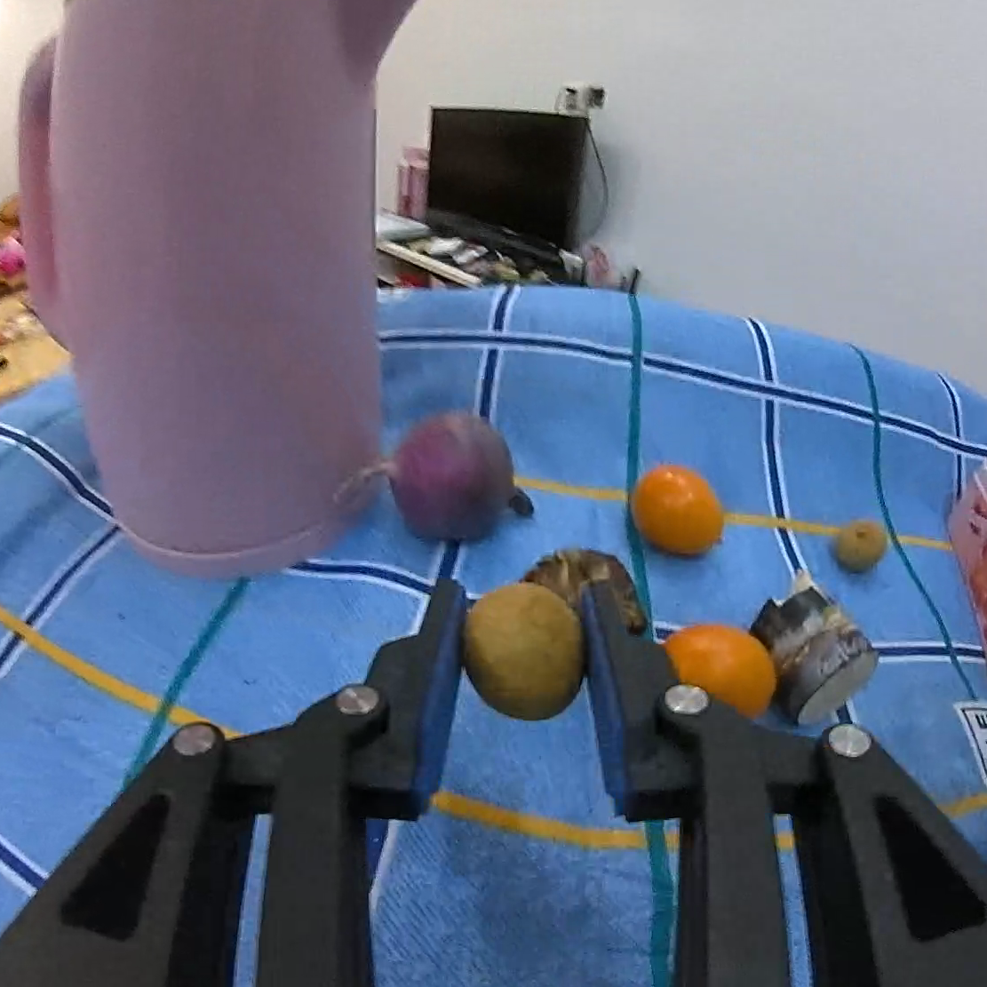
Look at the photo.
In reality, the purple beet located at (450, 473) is 0.049 m wide.
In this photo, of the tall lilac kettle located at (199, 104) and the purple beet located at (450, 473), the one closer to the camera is the tall lilac kettle.
